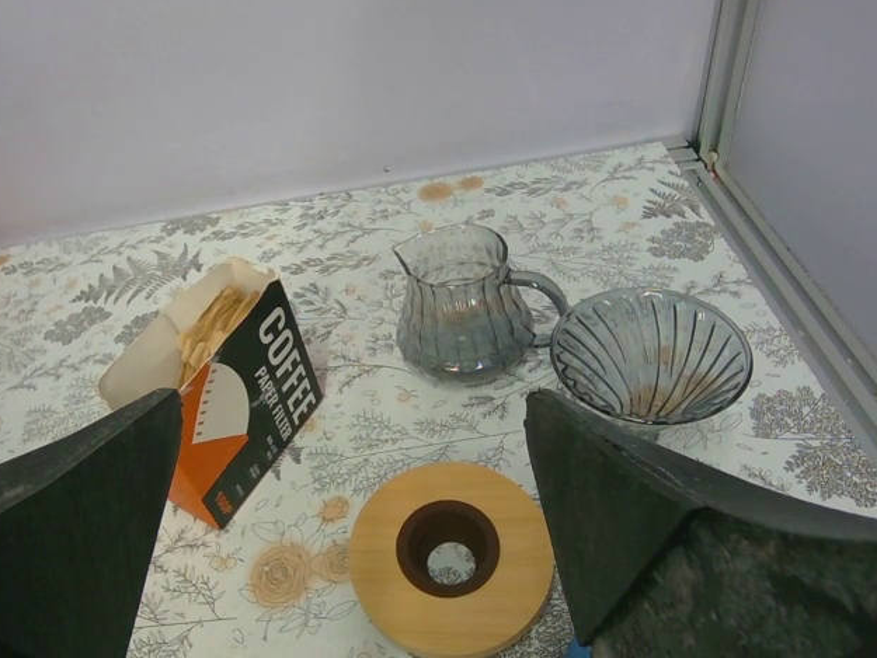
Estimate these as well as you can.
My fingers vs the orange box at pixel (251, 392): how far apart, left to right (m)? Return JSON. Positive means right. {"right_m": -0.070}
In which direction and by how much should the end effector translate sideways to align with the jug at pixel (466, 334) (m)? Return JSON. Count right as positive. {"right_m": 0.082}
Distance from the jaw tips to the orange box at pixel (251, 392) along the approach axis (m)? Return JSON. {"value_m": 0.150}
